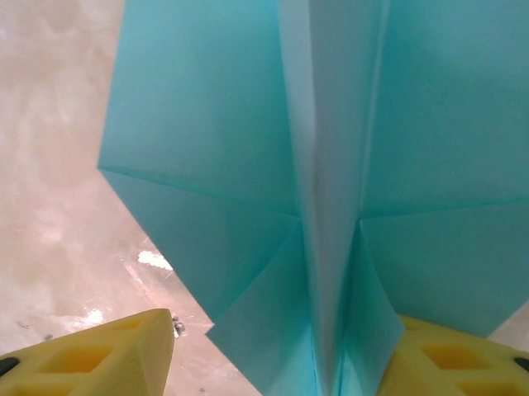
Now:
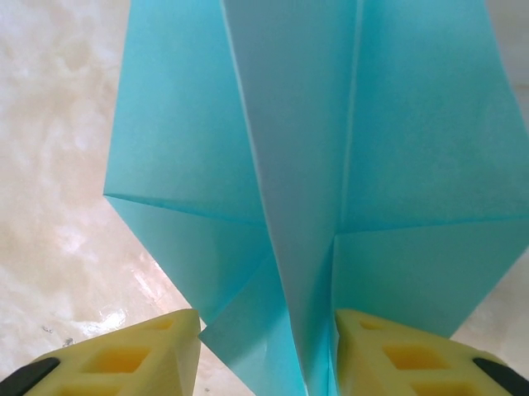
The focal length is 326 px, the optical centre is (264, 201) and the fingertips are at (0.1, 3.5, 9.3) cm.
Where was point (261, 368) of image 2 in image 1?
[268, 366]
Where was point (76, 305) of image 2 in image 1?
[57, 298]
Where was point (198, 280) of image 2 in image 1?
[204, 270]
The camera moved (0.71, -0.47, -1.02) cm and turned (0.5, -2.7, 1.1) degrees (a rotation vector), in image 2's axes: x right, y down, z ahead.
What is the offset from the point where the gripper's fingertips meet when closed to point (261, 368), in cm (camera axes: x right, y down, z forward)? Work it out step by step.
In image 1: (268, 366)
Lens distortion: small
With the camera's turn undone = (268, 366) rotated by (-0.5, 2.7, -1.1) degrees = (287, 370)
Shift in x = 287 - 261 = 26 px
Pixels from centre = 287 - 264 = 23 px
Depth = (focal length * move right - pixels from centre * move ahead) / shift = (326 * 0.71 - 23 * (-1.02)) / 26 = (231.46 - (-23.46)) / 26 = 254.92 / 26 = 9.8 cm
Right of the camera = (x - centre x) * depth / focal length = (261 - 264) * 9.8 / 326 = -0.1 cm
Down from the camera = (y - centre y) * depth / focal length = (368 - 201) * 9.8 / 326 = 5.0 cm
From the fingertips = (right, down, depth) - fingertips = (-0.1, 5.0, 9.8) - (0.1, 3.5, 9.3) = (-0.2, 1.5, 0.5) cm
If I closed now, would that point be between the fingertips? maybe
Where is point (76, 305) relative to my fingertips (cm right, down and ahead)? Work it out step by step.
In image 1: (57, 298)
Lens distortion: small
With the camera's turn undone = (57, 298) rotated by (-0.5, 2.7, -1.1) degrees = (79, 302)
Shift in x = 79 - 76 = 3 px, too small to triangulate
Depth ~ 14.0 cm
Right of the camera = (x - centre x) * depth / focal length = (76 - 264) * 14.0 / 326 = -8.1 cm
Down from the camera = (y - centre y) * depth / focal length = (305 - 201) * 14.0 / 326 = 4.5 cm
From the fingertips = (right, down, depth) - fingertips = (-8.1, 4.5, 14.0) - (0.1, 3.5, 9.3) = (-8.2, 1.0, 4.7) cm
If I closed now, would that point be between the fingertips? no
